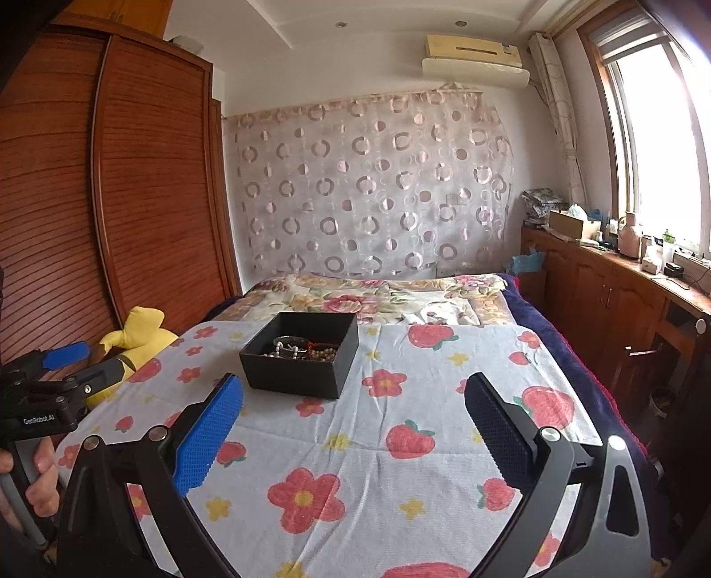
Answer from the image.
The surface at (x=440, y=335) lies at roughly 0.43 metres from the camera.
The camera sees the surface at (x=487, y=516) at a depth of 0.15 metres.
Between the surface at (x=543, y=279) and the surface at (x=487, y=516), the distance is 1.86 metres.
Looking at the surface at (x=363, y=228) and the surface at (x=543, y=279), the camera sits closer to the surface at (x=543, y=279).
